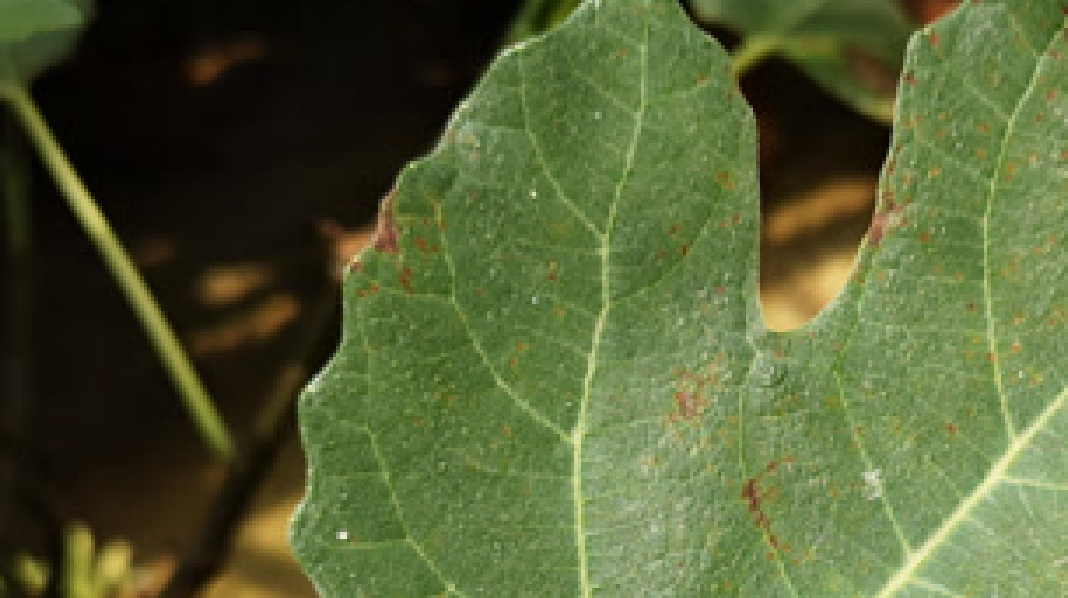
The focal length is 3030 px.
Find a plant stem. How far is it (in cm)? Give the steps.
Location: (124, 278)
Endpoints: (19, 92), (232, 456)
Size in pixels = sqrt((232 - 19)**2 + (456 - 92)**2) = 422 px
Actual size ~ 8.8 cm
Depth = focal length * actual size / size in pixels = 3030 * 8.8 / 422 = 63.2 cm
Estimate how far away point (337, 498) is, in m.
0.392
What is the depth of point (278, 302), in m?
1.004
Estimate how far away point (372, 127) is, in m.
1.089
